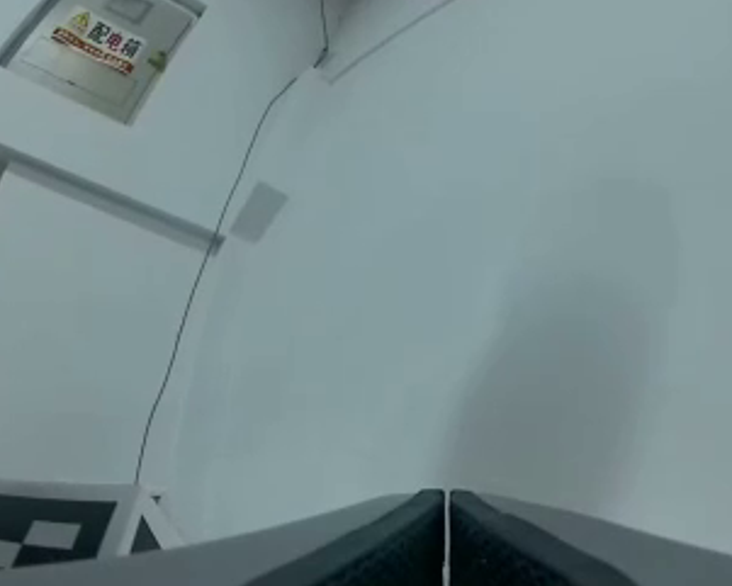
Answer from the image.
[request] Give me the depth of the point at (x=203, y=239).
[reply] 1.168 meters
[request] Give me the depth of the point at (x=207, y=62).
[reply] 1.154 meters
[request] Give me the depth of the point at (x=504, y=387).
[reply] 0.426 meters
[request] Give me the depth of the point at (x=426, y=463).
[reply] 0.478 meters
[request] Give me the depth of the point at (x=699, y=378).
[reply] 0.260 meters
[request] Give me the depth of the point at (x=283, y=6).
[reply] 1.339 meters
